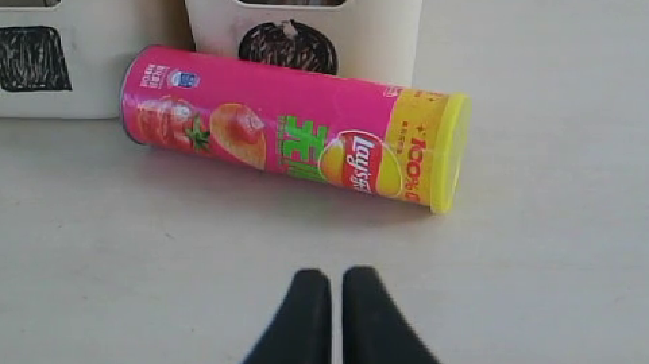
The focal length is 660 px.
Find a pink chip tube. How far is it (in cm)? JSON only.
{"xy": [297, 127], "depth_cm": 38.3}
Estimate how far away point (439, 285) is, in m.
0.35
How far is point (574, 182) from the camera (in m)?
0.42
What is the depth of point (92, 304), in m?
0.35
